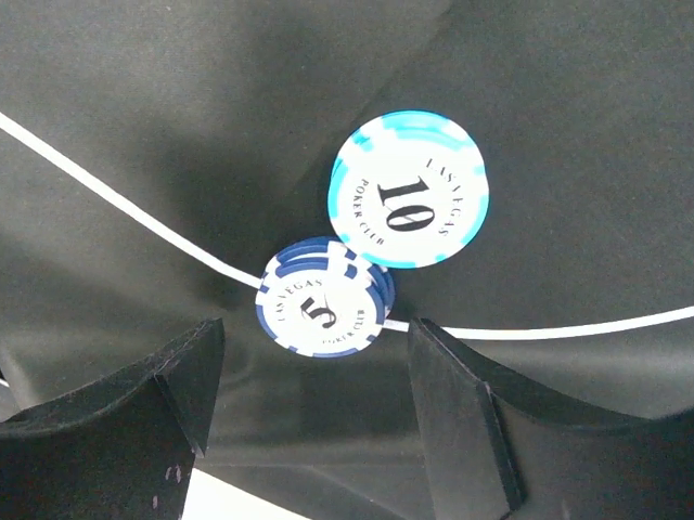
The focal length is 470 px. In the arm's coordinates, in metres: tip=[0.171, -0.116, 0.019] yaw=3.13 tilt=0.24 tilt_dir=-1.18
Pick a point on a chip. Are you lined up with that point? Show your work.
Chip: at (407, 203)
Where the gripper would land: (314, 324)
Gap right in the picture: about 0.024 m
Gap up in the picture: about 0.046 m
Picture right, in the arm's axes = (cos(yaw), sin(yaw)) = (cos(3.13), sin(3.13)) = (-1.000, 0.012)
Picture up, in the arm's axes = (-sin(yaw), cos(yaw)) = (-0.012, -1.000)
Move = gap right * picture right + gap up * picture up = 0.024 * (-1.000, 0.012) + 0.046 * (-0.012, -1.000) = (-0.025, -0.046) m
New position = tip + move = (0.171, -0.116) + (-0.025, -0.046) = (0.146, -0.162) m
Distance to move = sqrt((-0.025)^2 + (-0.046)^2) = 0.052 m
Lined up (within 0.02 m)? 0.052 >= 0.02, so no
